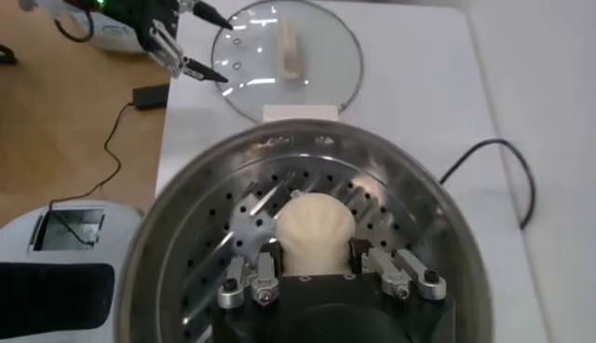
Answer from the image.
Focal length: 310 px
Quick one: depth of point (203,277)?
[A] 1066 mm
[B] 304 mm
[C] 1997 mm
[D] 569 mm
B
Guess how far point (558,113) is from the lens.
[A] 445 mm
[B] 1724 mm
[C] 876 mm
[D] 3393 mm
A
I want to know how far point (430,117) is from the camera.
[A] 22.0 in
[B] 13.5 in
A
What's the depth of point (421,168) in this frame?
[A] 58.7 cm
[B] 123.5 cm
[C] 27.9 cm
C
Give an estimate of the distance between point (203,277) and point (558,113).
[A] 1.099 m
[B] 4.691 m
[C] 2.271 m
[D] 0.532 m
D
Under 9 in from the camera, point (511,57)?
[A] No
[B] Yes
A
